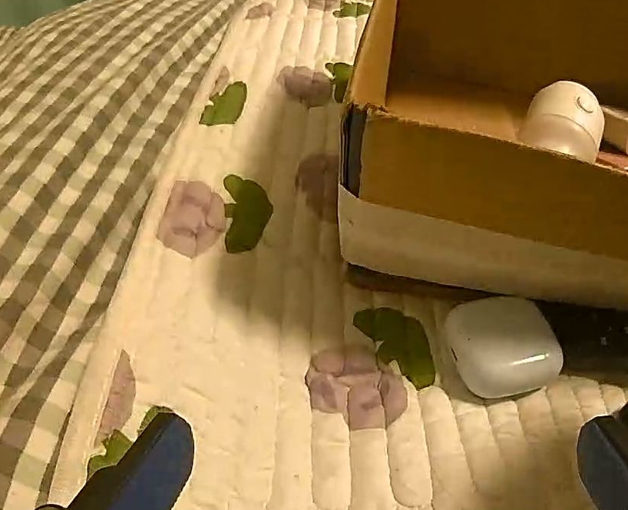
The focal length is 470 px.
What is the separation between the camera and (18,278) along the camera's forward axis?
0.541 ft

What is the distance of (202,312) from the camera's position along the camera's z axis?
0.194 metres

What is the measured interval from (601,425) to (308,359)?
12.8 cm

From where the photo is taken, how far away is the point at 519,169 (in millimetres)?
145

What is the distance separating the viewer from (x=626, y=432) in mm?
83

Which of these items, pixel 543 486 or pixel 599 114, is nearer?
pixel 543 486

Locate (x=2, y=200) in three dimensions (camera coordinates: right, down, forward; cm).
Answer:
(-14.0, -2.6, 17.7)

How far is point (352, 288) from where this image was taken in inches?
8.92

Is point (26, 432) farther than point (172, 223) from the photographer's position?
No

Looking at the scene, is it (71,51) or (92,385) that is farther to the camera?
(71,51)

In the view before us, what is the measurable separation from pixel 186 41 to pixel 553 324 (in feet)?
0.979

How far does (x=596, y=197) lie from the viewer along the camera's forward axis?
0.145m

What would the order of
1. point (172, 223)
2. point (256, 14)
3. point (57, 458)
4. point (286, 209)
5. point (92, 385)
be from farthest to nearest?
1. point (256, 14)
2. point (286, 209)
3. point (172, 223)
4. point (92, 385)
5. point (57, 458)

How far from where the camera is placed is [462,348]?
0.189 metres

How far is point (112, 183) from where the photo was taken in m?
0.217

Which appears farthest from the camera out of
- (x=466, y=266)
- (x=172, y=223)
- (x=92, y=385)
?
(x=172, y=223)

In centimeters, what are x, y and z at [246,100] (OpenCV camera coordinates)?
(-4.6, -10.1, 29.6)

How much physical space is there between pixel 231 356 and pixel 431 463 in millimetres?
90

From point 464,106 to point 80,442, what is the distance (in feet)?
0.978

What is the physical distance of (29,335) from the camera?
0.518ft

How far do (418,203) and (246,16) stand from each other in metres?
0.293

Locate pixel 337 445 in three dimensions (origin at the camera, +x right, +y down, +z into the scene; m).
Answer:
(0.008, 0.072, 0.171)

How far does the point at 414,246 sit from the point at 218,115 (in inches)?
6.20
